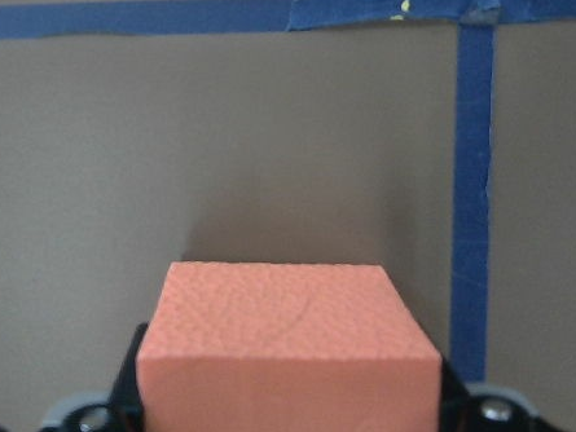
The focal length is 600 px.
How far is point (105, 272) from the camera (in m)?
0.179
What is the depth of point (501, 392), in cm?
11.7
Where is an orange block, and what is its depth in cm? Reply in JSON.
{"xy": [262, 353], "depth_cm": 11.9}
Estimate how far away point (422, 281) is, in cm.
16.9
